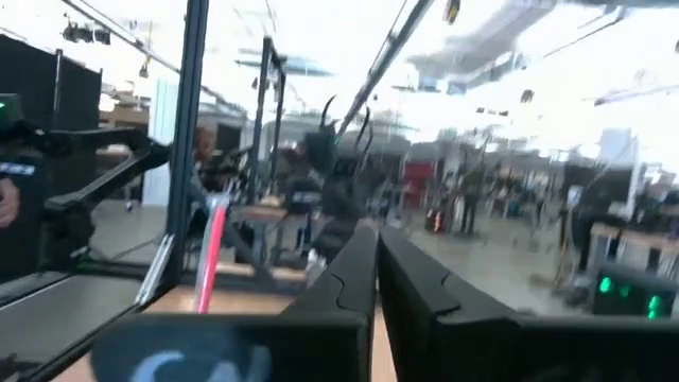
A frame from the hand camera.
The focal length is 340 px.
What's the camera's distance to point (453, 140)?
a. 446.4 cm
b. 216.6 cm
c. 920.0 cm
a. 446.4 cm

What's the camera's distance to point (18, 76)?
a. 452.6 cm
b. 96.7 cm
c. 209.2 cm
c. 209.2 cm

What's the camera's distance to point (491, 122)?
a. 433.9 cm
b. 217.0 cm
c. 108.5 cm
a. 433.9 cm

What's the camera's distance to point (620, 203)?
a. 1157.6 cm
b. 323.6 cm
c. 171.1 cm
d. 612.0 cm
b. 323.6 cm

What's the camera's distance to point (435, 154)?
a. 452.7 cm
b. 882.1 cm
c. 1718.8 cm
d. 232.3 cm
a. 452.7 cm

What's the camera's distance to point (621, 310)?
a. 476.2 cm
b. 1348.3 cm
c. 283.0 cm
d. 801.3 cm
c. 283.0 cm

